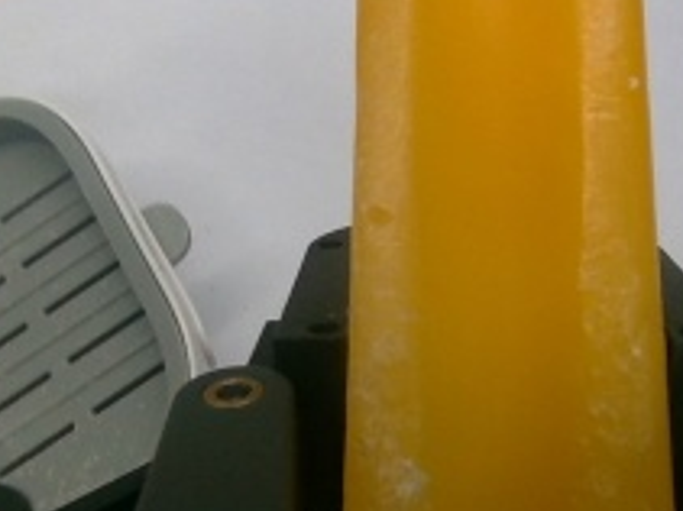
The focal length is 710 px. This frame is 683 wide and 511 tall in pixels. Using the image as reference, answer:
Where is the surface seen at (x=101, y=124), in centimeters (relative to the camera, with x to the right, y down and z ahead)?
(-8.5, -4.7, 27.2)

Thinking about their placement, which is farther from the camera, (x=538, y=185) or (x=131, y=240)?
(x=131, y=240)

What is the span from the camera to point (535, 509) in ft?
0.21

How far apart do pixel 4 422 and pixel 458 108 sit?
17.4 cm

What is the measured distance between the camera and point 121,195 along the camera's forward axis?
0.20 m

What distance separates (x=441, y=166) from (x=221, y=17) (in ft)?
0.78

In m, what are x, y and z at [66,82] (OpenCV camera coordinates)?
(-0.100, -0.063, 0.280)

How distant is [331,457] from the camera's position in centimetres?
8.4

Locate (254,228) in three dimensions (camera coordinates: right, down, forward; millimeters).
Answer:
(-29, -9, 254)

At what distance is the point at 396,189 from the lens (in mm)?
76

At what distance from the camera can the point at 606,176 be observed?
0.239 ft

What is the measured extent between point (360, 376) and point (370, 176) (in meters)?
0.02

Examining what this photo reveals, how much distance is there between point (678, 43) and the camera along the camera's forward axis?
0.924 ft

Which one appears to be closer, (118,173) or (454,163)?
(454,163)

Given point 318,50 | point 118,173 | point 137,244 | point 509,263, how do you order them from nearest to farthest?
point 509,263 < point 137,244 < point 118,173 < point 318,50

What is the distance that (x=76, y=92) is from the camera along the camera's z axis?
0.912ft

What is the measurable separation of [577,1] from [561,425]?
0.05 meters

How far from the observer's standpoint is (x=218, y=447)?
0.07 m

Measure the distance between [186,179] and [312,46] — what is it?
7.4 cm

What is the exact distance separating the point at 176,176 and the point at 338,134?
60 millimetres

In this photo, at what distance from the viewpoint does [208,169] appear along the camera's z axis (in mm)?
264

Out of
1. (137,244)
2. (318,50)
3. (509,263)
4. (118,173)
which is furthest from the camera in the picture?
(318,50)

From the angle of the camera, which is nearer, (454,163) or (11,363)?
(454,163)
